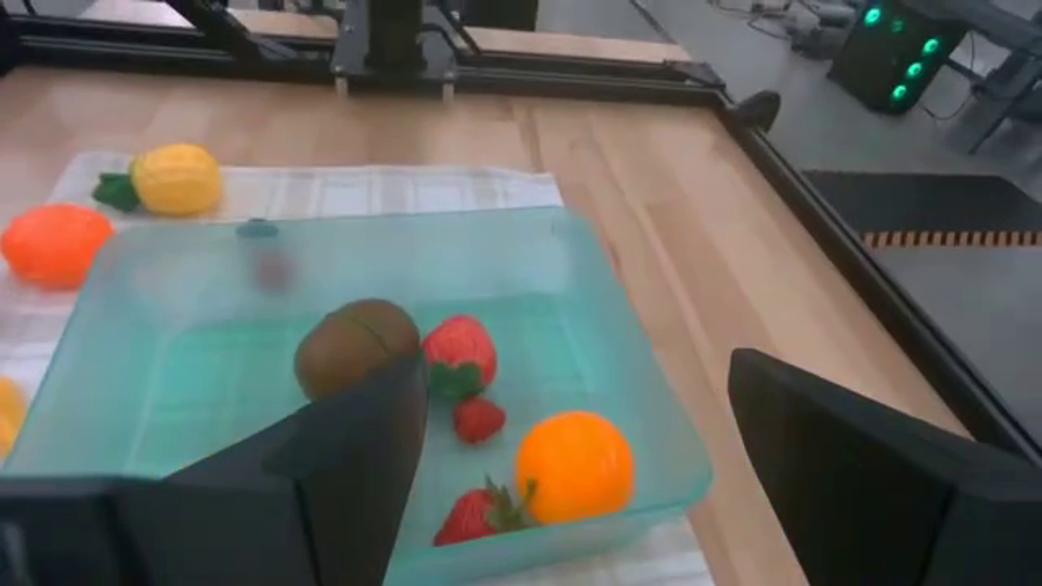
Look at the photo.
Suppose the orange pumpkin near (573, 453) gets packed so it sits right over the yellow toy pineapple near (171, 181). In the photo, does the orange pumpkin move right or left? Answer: left
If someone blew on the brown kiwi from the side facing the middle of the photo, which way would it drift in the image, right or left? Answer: left
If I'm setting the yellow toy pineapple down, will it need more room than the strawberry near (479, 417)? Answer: yes
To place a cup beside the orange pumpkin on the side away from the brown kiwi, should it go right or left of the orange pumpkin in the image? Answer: right
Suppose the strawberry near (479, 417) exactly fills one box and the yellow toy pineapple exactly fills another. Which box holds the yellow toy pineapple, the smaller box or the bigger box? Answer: the bigger box
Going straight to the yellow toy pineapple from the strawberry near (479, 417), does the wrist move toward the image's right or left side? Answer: left
